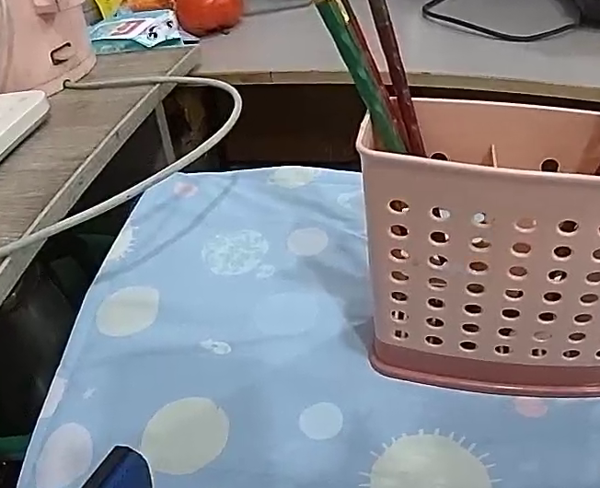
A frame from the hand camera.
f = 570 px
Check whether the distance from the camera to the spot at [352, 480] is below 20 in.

yep

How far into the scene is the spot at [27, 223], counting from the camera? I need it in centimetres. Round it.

38

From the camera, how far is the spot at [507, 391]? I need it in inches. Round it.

12

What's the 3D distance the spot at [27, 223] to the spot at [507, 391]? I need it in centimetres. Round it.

34

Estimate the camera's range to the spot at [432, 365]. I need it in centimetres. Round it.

31

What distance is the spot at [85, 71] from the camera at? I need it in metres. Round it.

0.59

